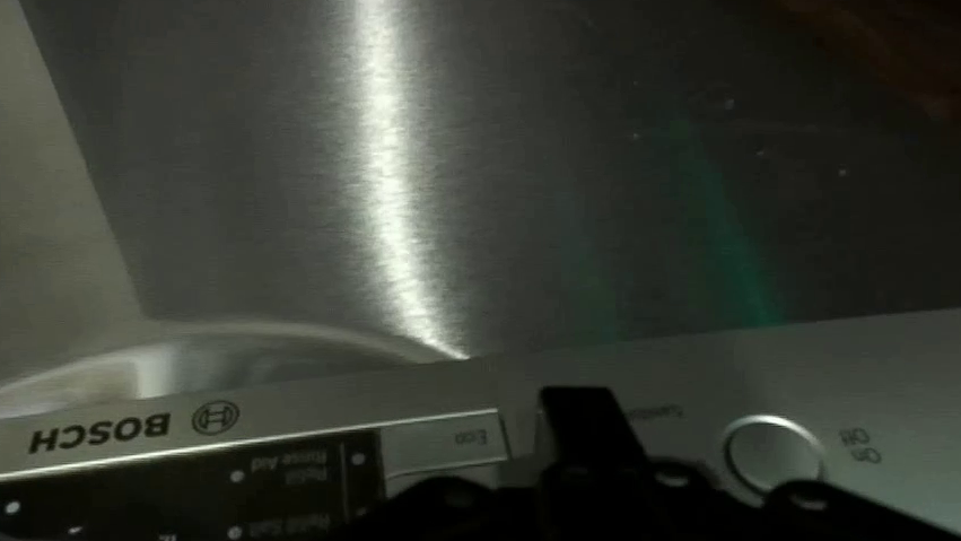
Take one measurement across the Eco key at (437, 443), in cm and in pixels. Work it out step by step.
Actual span ≈ 2.9 cm
Endpoints: (382, 452), (504, 434)
Span in the image = √((504 - 382)² + (452 - 434)²) = 123 px
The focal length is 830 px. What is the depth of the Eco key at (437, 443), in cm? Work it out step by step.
Depth = focal length · actual span / span in the image = 830 · 2.9 / 123 = 19.6 cm
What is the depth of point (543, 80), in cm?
38.5
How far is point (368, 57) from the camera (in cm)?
42.6
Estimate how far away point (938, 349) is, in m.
0.21
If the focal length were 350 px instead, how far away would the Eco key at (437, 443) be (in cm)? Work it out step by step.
Depth = focal length · actual span / span in the image = 350 · 2.9 / 123 = 8.3 cm
